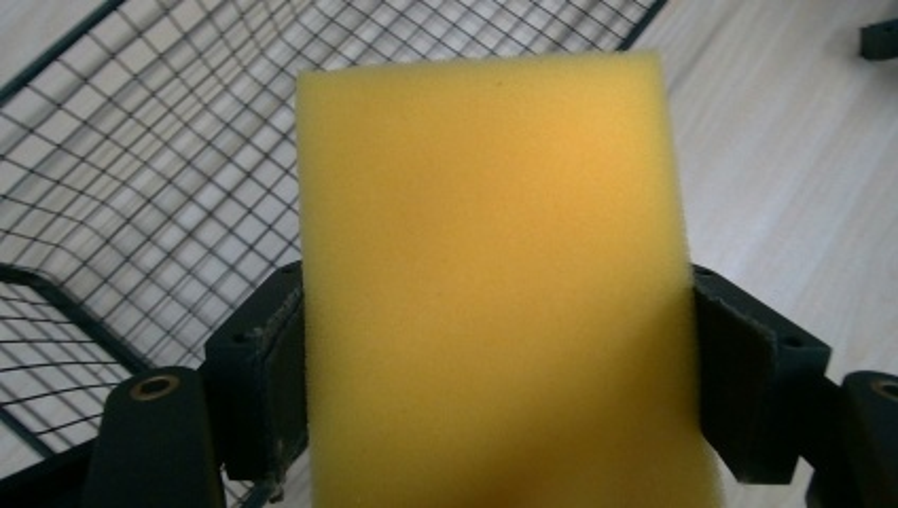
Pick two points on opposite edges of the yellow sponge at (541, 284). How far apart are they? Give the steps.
Physical size ≈ 6.2 cm
Edges: (305, 294), (689, 279)
Apparent size = √((689 - 305)² + (294 - 279)²) = 384 px
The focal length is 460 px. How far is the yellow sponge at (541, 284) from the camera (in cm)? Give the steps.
Depth = focal length · physical size / apparent size = 460 · 6.2 / 384 = 7.4 cm
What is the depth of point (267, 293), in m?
0.077
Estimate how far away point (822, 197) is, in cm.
23.9
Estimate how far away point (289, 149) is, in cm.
22.7
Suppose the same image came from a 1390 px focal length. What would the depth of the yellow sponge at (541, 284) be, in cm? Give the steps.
Depth = focal length · physical size / apparent size = 1390 · 6.2 / 384 = 22.4 cm
